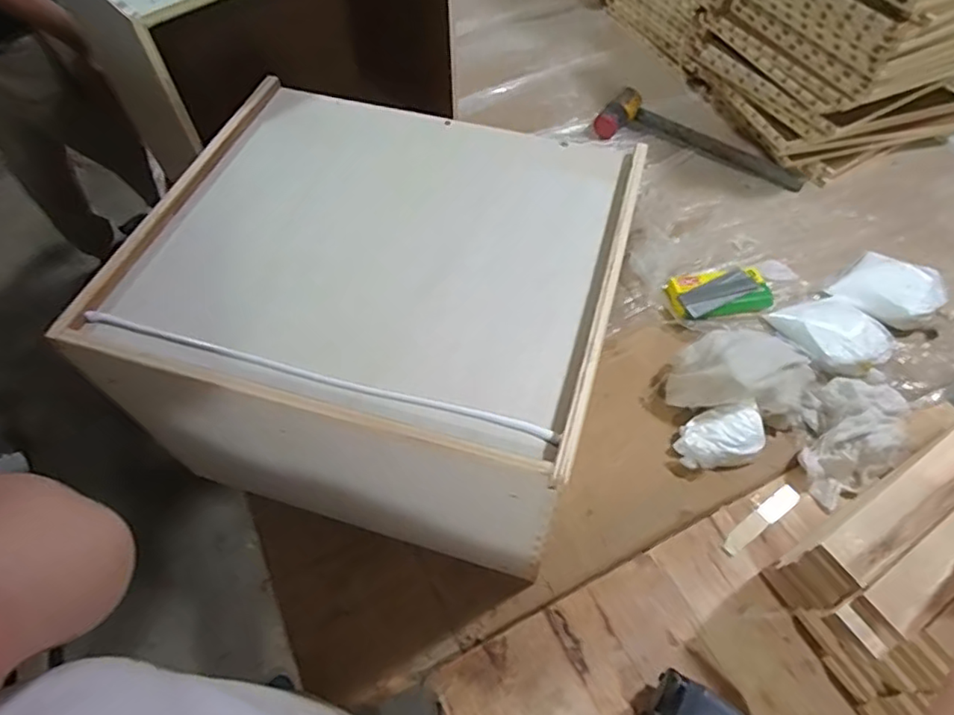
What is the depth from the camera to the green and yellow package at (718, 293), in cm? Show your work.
Opposite edges: (668, 301), (769, 287)
Actual span across the line of sight ≈ 13.5 cm
Span in the image = sqrt((769 - 668)^2 + (301 - 287)^2) = 102 px
Focal length ≈ 580 px
Distance from the camera = focal length * actual span / span in the image = 580 * 13.5 / 102 = 76.8 cm
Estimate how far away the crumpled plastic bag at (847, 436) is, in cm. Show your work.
Opposite edges: (833, 377), (833, 509)
Actual span across the line of sight ≈ 14.5 cm
Span in the image = 509 - 377 = 132 px
Distance from the camera = focal length * actual span / span in the image = 580 * 14.5 / 132 = 63.7 cm
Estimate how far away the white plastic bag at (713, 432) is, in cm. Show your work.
Opposite edges: (671, 444), (765, 432)
Actual span across the line of sight ≈ 10.6 cm
Span in the image = sqrt((765 - 671)^2 + (444 - 432)^2) = 95 px
Distance from the camera = focal length * actual span / span in the image = 580 * 10.6 / 95 = 64.7 cm
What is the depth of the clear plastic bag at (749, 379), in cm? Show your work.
Opposite edges: (672, 358), (810, 386)
Actual span across the line of sight ≈ 16.3 cm
Span in the image = sqrt((810 - 672)^2 + (386 - 358)^2) = 141 px
Distance from the camera = focal length * actual span / span in the image = 580 * 16.3 / 141 = 67.0 cm
